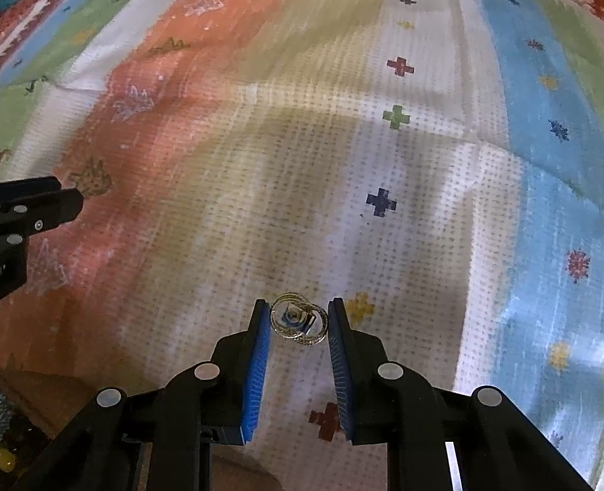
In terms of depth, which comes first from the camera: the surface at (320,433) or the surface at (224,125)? the surface at (320,433)
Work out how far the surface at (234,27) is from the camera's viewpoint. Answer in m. 0.224m
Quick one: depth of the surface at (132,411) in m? 0.066m
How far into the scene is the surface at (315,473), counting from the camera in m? 0.128m
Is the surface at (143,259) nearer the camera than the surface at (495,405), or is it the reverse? the surface at (495,405)
